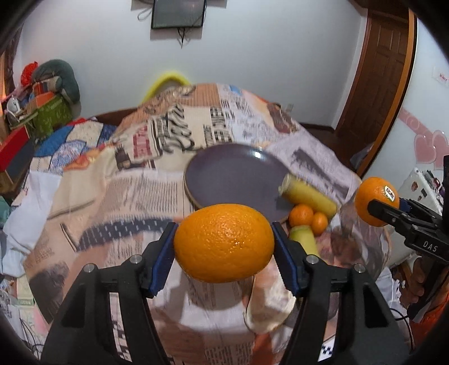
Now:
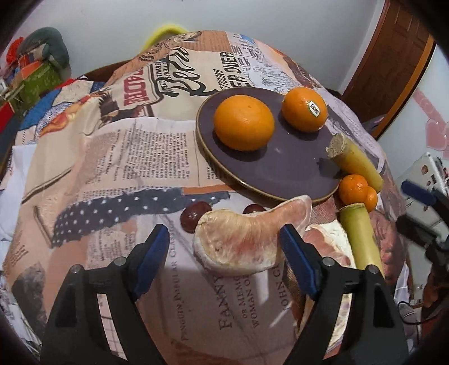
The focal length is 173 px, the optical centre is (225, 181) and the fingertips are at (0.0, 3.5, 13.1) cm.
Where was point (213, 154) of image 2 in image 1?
[193, 198]
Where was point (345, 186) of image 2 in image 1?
[291, 214]
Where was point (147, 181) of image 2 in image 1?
[150, 212]
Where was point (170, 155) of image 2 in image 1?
[166, 197]
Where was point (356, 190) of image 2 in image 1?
[300, 216]
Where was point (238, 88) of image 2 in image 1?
[217, 146]
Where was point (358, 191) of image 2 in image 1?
[302, 217]
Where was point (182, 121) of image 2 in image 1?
[175, 173]
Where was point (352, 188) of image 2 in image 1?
[296, 215]
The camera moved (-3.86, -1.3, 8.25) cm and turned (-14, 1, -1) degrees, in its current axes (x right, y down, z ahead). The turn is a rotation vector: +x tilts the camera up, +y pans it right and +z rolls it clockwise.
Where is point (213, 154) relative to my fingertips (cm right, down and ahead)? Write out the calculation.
Same point in image 1: (193, 198)
Lens distortion: small
Corrected for the turn = (193, 198) rotated by (14, -1, 1) degrees = (190, 155)
Shift in x = 190 - 213 = -23 px
Pixels from centre = 190 - 225 = -35 px
Depth = (focal length * move right - pixels from centre * move ahead) / shift = (173 * (-3.86) - (-35) * 8.25) / (-23) = (-667.78 - (-288.75)) / (-23) = -379.03 / (-23) = 16.5 cm
Right of the camera = (x - centre x) * depth / focal length = (213 - 225) * 16.5 / 173 = -1.1 cm
Down from the camera = (y - centre y) * depth / focal length = (154 - 181) * 16.5 / 173 = -2.6 cm
Offset = (right, down, depth) - fingertips = (-1.1, -2.6, 16.5) - (0.0, 3.5, 13.1) = (-1.1, -6.1, 3.4) cm
Between the fingers? no
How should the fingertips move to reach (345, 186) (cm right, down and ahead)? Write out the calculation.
Same point in image 1: (291, 214)
Lens distortion: too large to triangulate
Estimated depth: about 15.3 cm
Right of the camera: about 12.9 cm
Down from the camera: about 0.6 cm
Offset = (right, down, depth) - fingertips = (12.9, 0.6, 15.3) - (0.0, 3.5, 13.1) = (12.9, -2.9, 2.2) cm
Between the fingers? no
